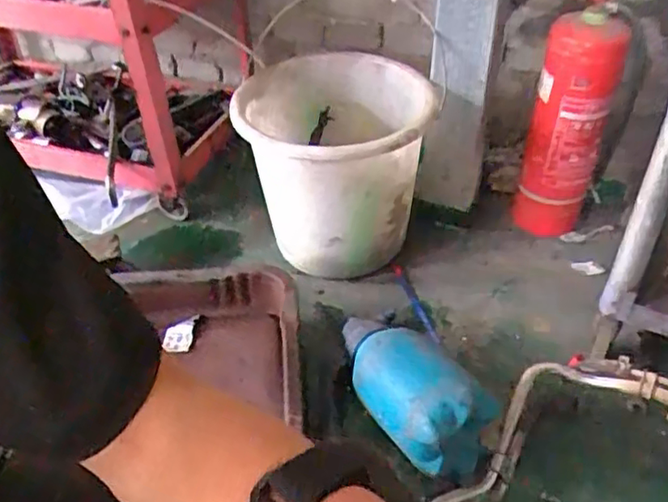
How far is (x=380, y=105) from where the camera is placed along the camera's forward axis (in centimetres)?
109.0

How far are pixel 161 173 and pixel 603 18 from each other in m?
0.785

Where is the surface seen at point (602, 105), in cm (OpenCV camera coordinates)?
(45.3, -24.5, 104.2)

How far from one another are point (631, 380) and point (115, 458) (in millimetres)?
730

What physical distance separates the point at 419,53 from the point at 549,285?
0.481m

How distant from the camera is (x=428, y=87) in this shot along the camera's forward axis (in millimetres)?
1001

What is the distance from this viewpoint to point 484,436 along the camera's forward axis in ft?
2.478

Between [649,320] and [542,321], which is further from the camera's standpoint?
[542,321]

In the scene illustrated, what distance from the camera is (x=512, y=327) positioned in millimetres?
1022

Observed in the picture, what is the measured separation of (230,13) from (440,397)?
3.039 feet

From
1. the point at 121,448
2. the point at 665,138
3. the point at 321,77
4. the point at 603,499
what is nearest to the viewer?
the point at 121,448

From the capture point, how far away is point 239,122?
36.52 inches

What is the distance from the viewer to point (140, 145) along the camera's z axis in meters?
1.141

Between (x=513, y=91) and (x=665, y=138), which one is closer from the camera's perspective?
(x=665, y=138)

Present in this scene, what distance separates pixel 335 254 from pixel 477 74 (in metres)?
0.366

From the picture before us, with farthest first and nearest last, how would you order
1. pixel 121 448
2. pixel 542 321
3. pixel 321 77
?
pixel 321 77 → pixel 542 321 → pixel 121 448

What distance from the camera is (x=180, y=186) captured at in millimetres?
1172

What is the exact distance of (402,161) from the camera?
936 mm

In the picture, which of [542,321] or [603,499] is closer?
[603,499]

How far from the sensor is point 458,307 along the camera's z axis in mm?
1075

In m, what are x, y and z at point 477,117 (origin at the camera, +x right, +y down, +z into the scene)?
(0.246, -0.228, 1.063)

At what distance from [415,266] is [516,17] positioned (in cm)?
47.6

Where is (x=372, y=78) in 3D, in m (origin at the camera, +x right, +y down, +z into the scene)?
(0.065, -0.294, 1.054)
